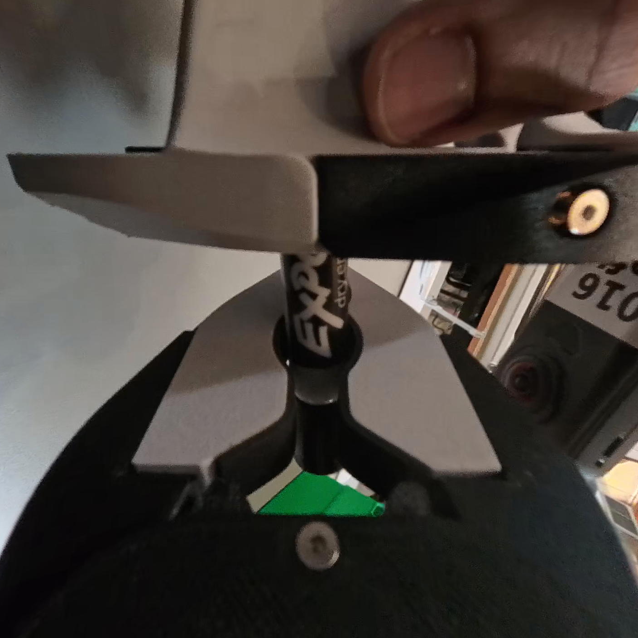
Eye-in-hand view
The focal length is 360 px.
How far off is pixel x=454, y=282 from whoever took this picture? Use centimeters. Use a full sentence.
In this image, the depth of pixel x=454, y=282 is roughly 227 centimeters.
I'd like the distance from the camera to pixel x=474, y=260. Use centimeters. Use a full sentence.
From where the picture was taken, pixel x=474, y=260 is about 6 centimeters away.
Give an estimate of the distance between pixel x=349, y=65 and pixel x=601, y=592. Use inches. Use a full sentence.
The estimated distance from pixel x=601, y=592 to pixel x=349, y=65 is 3 inches.
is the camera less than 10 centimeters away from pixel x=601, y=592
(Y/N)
Y
